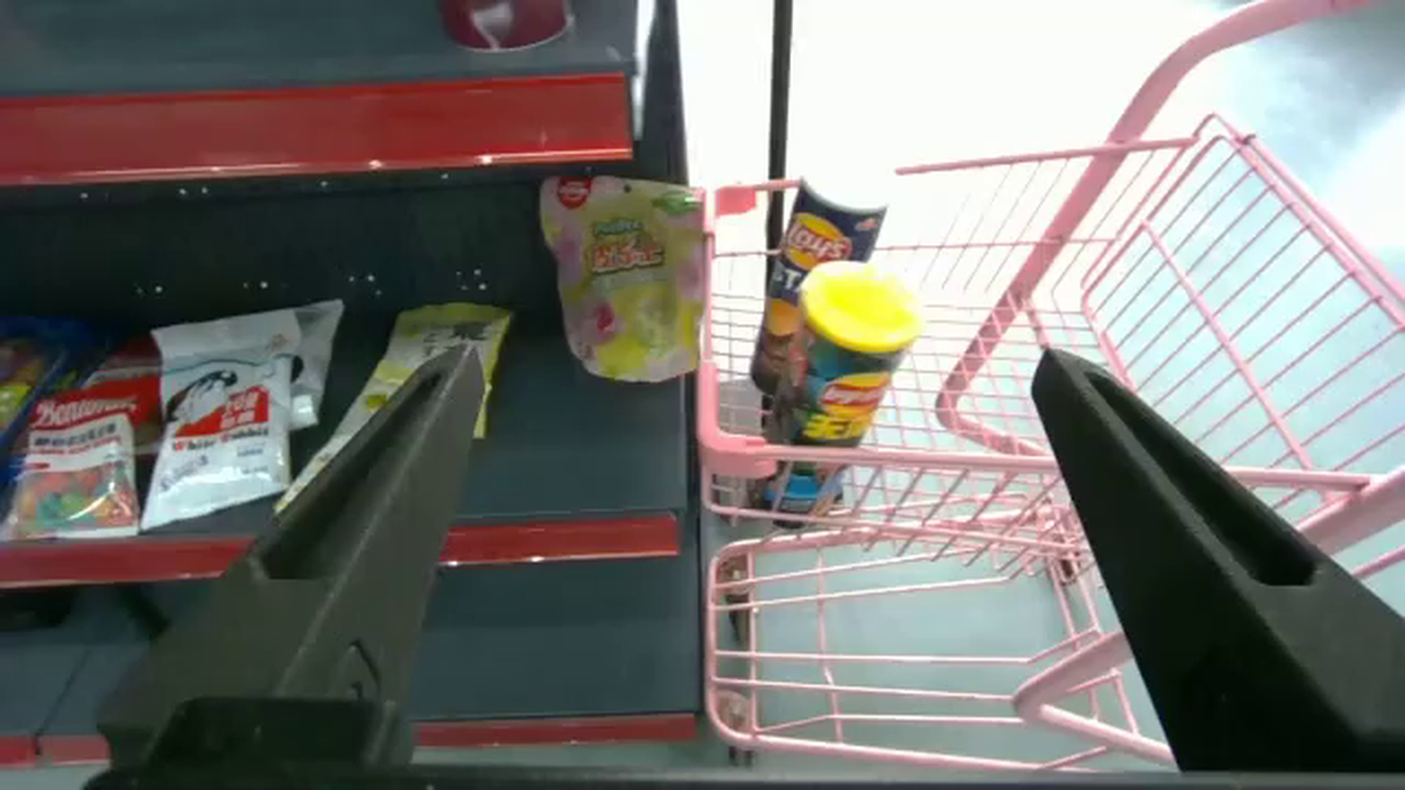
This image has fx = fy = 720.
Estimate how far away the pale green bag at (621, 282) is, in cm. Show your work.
Physical size ≈ 20.2 cm
Opposite edges: (621, 178), (621, 380)
Size in pixels = 380 - 178 = 202 px
Distance from the camera = focal length × physical size / size in pixels = 720 × 20.2 / 202 = 72.0 cm
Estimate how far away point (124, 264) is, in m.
0.788
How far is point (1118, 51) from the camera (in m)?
2.512
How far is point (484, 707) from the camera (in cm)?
93.6
